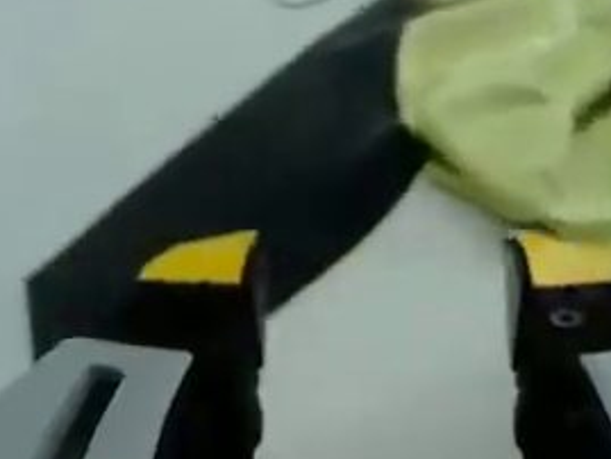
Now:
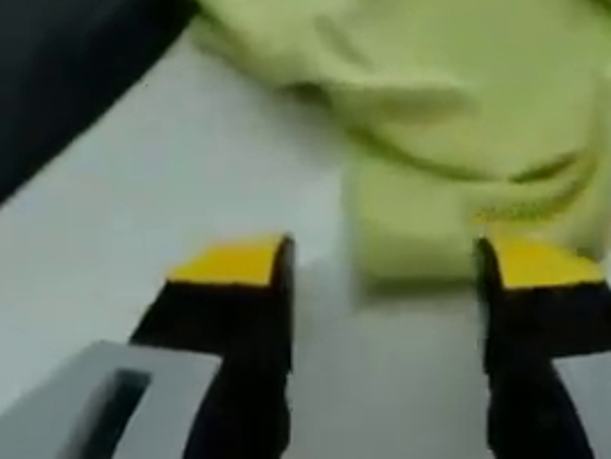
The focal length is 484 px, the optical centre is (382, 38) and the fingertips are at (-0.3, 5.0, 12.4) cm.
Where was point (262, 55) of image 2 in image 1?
[500, 198]
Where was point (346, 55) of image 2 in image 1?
[558, 198]
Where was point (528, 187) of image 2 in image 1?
out of view
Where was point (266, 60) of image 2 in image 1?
[504, 202]
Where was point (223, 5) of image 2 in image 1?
[463, 158]
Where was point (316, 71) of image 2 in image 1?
[543, 211]
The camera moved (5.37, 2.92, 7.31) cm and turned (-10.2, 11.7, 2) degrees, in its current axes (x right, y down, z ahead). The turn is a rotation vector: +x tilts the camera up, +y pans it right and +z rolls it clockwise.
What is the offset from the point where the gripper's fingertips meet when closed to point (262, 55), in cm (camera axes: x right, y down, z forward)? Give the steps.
In image 1: (500, 198)
Lens distortion: too large to triangulate
Estimated depth ≈ 16.3 cm
Right of the camera = (x − centre x) × depth / focal length = (262 − 382) × 16.3 / 484 = -4.0 cm
Down from the camera = (y − centre y) × depth / focal length = (55 − 38) × 16.3 / 484 = 0.6 cm
From the fingertips = (right, down, depth) − fingertips = (-4.0, 0.6, 16.3) − (-0.3, 5.0, 12.4) = (-3.7, -4.4, 3.9) cm
Between the fingers? no
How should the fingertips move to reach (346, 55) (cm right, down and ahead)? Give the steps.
In image 1: (558, 198)
Lens distortion: too large to triangulate
Estimated depth ≈ 17.0 cm
Right of the camera = (x − centre x) × depth / focal length = (346 − 382) × 17.0 / 484 = -1.3 cm
Down from the camera = (y − centre y) × depth / focal length = (55 − 38) × 17.0 / 484 = 0.6 cm
From the fingertips = (right, down, depth) − fingertips = (-1.3, 0.6, 17.0) − (-0.3, 5.0, 12.4) = (-1.0, -4.4, 4.6) cm
Between the fingers? no
